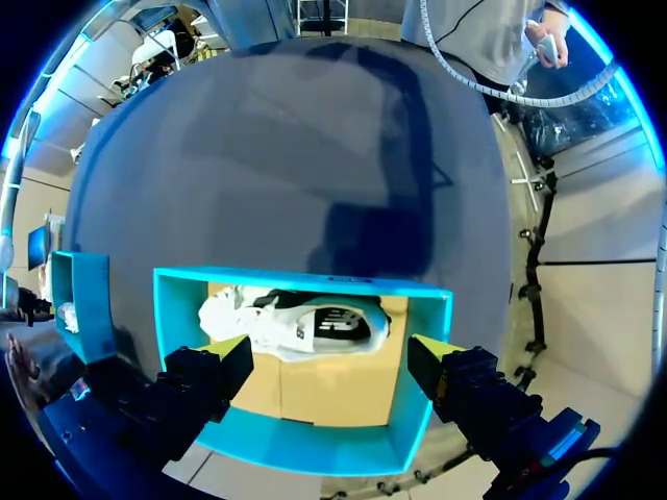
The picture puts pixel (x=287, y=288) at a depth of 217mm.
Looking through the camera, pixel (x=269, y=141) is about 372mm away.
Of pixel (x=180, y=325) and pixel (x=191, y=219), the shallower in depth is pixel (x=180, y=325).
